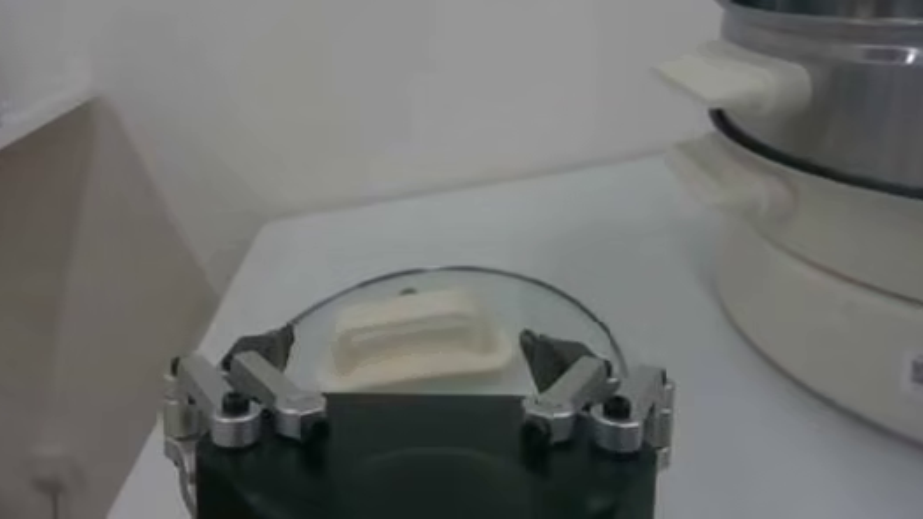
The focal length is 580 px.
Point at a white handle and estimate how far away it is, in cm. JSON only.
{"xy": [742, 81], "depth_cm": 27.4}
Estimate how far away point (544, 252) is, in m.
0.524
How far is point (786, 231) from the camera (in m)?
0.301
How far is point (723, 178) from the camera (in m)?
0.313
